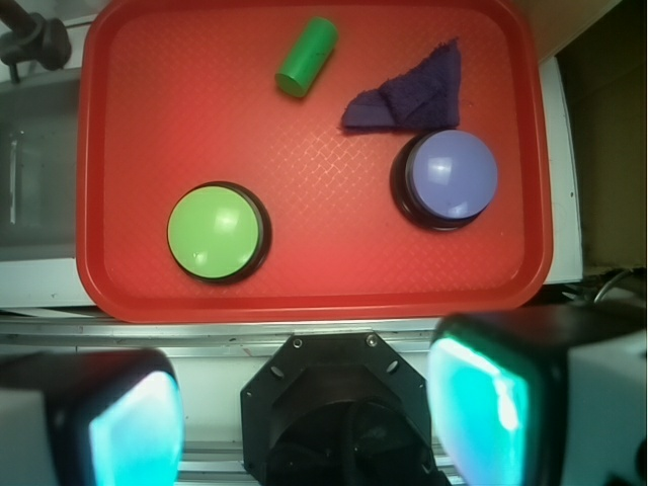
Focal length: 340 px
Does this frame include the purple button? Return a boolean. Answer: true
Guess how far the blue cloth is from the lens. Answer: 26.6 cm
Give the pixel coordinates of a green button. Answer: (214, 231)
